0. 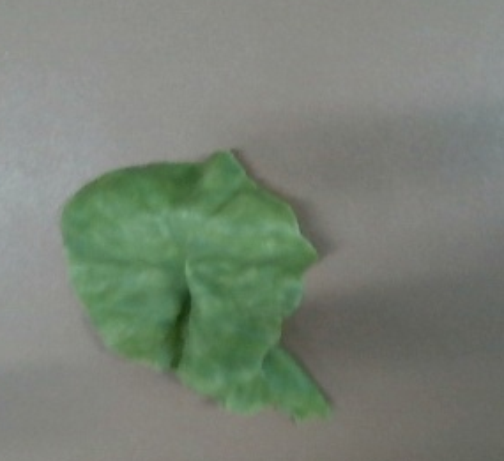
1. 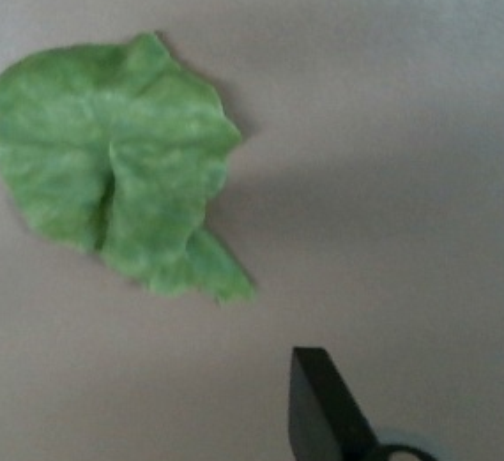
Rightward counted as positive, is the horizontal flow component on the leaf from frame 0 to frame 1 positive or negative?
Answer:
negative
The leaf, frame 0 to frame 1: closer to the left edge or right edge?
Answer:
left edge
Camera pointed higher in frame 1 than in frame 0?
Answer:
no
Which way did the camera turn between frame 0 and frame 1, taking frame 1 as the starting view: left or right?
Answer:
left
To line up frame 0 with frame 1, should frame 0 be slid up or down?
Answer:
up
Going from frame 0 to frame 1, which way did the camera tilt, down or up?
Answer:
down
